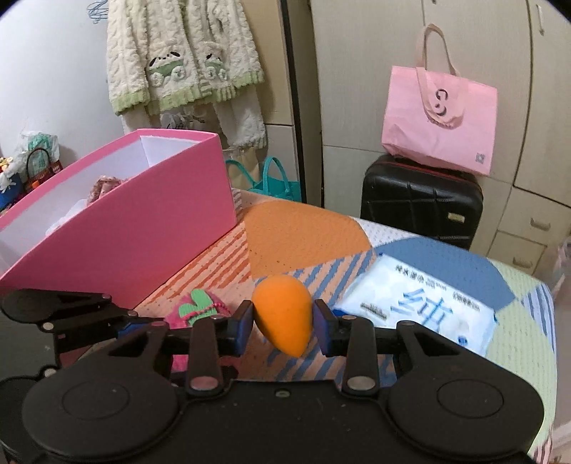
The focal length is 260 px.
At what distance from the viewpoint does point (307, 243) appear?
0.269m

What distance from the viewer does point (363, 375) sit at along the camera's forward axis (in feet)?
0.194

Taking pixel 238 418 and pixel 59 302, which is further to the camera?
pixel 59 302

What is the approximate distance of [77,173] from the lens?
0.281 meters

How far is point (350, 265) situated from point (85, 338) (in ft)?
0.724

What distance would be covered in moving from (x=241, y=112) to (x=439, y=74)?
771 mm

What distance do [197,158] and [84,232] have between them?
120 mm

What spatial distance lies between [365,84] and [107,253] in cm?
82.4

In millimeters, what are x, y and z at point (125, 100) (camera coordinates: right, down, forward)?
(-459, -431, 591)

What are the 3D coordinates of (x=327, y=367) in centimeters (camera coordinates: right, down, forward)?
(3.1, 8.2, 16.6)

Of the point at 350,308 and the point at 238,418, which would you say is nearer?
the point at 238,418

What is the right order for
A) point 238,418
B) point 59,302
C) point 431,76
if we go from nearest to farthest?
point 238,418, point 59,302, point 431,76

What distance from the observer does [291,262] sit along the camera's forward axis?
0.250 m

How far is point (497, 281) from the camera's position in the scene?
0.196 meters

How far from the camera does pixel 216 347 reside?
0.250 feet

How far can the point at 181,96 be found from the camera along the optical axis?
2.298ft

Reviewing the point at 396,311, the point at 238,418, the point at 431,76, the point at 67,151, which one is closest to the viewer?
the point at 238,418

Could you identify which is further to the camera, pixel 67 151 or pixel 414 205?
pixel 67 151

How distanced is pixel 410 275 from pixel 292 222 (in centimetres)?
14.5

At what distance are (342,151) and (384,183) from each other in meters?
0.280

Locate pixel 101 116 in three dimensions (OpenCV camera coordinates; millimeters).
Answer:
(-920, -667, 1001)

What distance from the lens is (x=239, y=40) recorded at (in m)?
0.728

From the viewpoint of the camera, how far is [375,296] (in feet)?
0.612
